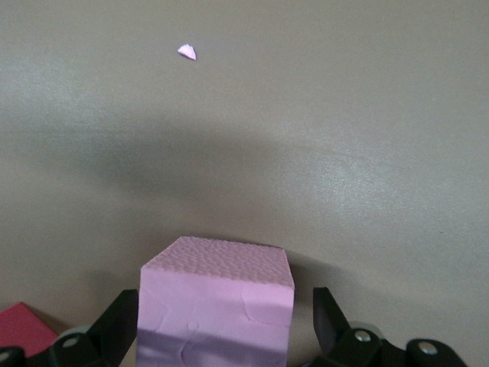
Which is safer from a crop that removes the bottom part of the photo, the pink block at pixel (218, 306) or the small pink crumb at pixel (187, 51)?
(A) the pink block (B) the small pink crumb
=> B
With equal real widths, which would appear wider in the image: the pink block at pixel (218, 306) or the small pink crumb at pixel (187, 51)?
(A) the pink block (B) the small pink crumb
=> A
